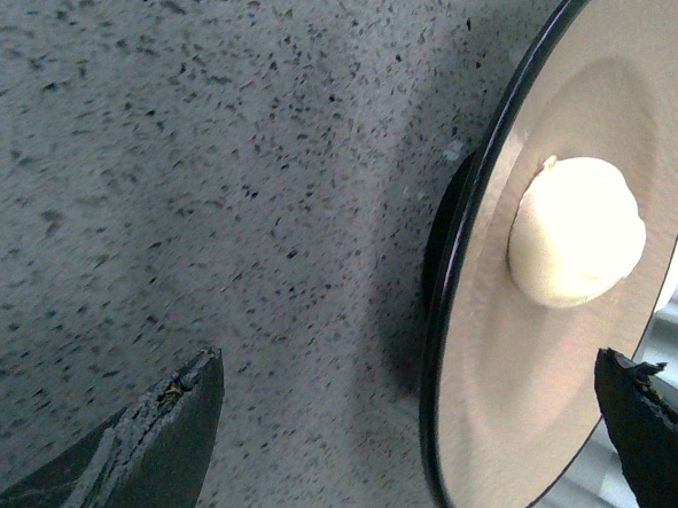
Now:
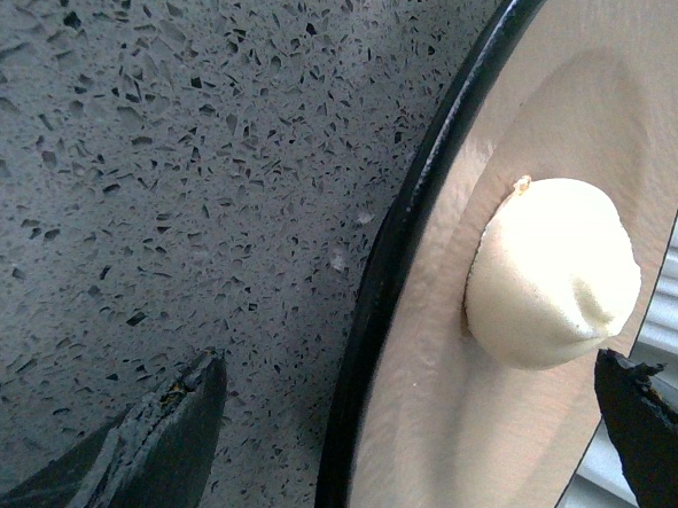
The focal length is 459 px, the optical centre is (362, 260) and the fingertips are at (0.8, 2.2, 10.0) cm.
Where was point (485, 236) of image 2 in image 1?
[523, 203]
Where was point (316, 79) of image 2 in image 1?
[399, 92]
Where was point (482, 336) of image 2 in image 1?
[521, 280]
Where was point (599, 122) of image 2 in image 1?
[612, 112]
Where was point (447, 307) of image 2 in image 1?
[495, 256]
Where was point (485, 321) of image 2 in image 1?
[523, 269]
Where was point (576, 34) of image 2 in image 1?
[590, 48]
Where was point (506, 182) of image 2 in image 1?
[537, 162]
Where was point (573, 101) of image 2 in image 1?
[589, 97]
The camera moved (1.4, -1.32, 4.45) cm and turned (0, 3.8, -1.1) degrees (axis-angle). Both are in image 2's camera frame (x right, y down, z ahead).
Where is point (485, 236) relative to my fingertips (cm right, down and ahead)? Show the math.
Match in image 1: (523, 203)
Lens distortion: small
Without the rotation = (523, 203) rotated by (0, -3.8, 1.1) degrees = (491, 207)
Shift in y = 207 - 236 = -29 px
Pixels from centre = 207 - 260 = -53 px
Depth = (focal length × move down - pixels from centre × move ahead) / shift = (459 × (-1.32) - (-53) × 4.45) / (-29) = (-605.88 - (-235.85)) / (-29) = -370.03 / (-29) = 12.8 cm
Right of the camera = (x - centre x) × depth / focal length = (485 - 362) × 12.8 / 459 = 3.4 cm
Down from the camera = (y - centre y) × depth / focal length = (236 - 260) × 12.8 / 459 = -0.7 cm
From the fingertips = (right, down, depth) - fingertips = (3.4, -0.7, 12.8) - (0.8, 2.2, 10.0) = (2.6, -2.9, 2.8) cm
Would the fingertips close on that exact spot? no
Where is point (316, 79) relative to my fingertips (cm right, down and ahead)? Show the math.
Match in image 1: (399, 92)
Lens distortion: small
Without the rotation = (399, 92) rotated by (0, -3.8, 1.1) degrees = (372, 93)
Shift in x = 372 - 316 = 56 px
Pixels from centre = 372 - 362 = 10 px
Depth = (focal length × move right - pixels from centre × move ahead) / shift = (459 × 1.4 - 10 × 4.45) / 56 = (642.6 - 44.5) / 56 = 598.1 / 56 = 10.7 cm
Right of the camera = (x - centre x) × depth / focal length = (316 - 362) × 10.7 / 459 = -1.1 cm
Down from the camera = (y - centre y) × depth / focal length = (79 - 260) × 10.7 / 459 = -4.2 cm
From the fingertips = (right, down, depth) - fingertips = (-1.1, -4.2, 10.7) - (0.8, 2.2, 10.0) = (-1.9, -6.4, 0.7) cm
Would the fingertips close on that exact spot? no
